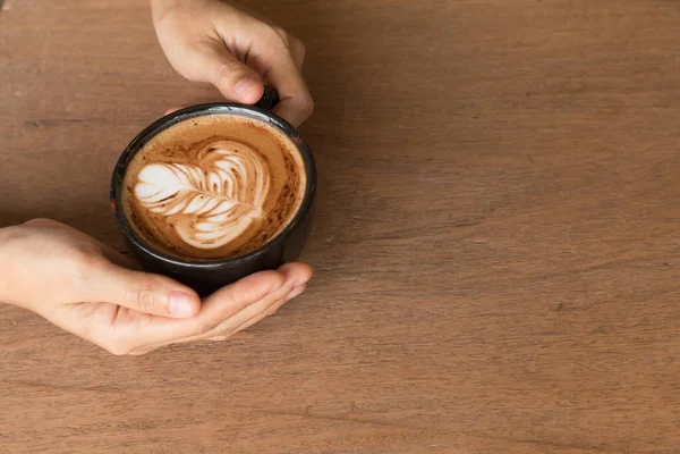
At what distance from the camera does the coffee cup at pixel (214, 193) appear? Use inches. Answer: About 24.2 inches from the camera.
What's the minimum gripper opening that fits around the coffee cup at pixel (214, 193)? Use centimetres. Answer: About 11.3 centimetres across.
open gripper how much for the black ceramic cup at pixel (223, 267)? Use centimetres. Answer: Just about 10.2 centimetres.
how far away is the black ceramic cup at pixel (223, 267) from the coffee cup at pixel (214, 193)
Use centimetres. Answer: Estimated: 7.3 centimetres.
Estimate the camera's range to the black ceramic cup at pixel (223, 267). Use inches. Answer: 21.8 inches.
